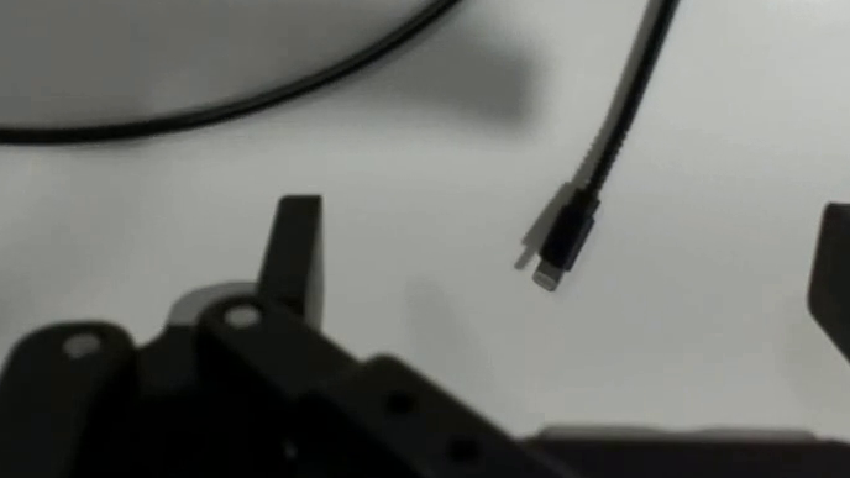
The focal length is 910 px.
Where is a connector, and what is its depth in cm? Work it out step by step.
Location: (573, 220)
Opposite edges: (543, 286), (587, 191)
Apparent size = √((587 - 543)² + (286 - 191)²) = 105 px
Physical size ≈ 2.6 cm
Depth = focal length × physical size / apparent size = 910 × 2.6 / 105 = 22.5 cm
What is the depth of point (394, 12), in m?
0.199
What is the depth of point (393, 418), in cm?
8.9
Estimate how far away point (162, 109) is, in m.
0.200
